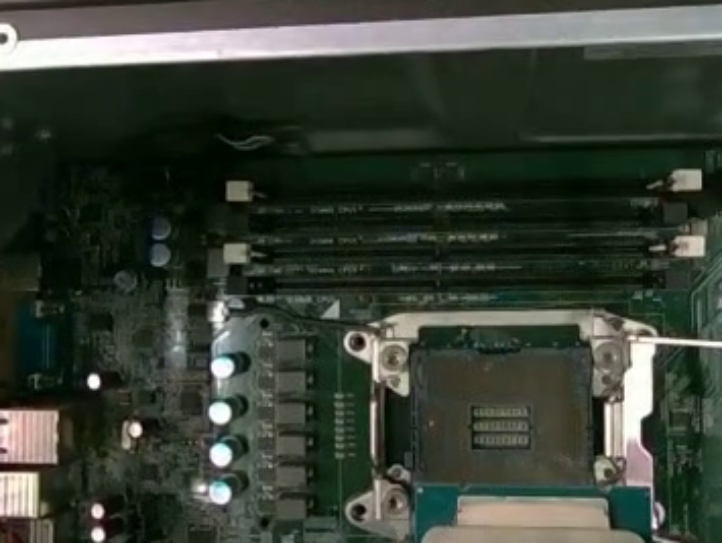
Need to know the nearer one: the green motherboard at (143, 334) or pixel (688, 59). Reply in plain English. From the camera's viewpoint, the closer of the green motherboard at (143, 334) and pixel (688, 59) is pixel (688, 59).
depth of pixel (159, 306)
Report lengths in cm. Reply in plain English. The distance from the camera to pixel (159, 306) is 28.6 cm.
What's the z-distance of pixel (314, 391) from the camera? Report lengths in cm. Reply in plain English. Relative to the camera, pixel (314, 391) sits at a depth of 27.6 cm.
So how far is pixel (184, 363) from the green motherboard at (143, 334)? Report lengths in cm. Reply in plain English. The green motherboard at (143, 334) lies at a distance from pixel (184, 363) of about 1.8 cm.
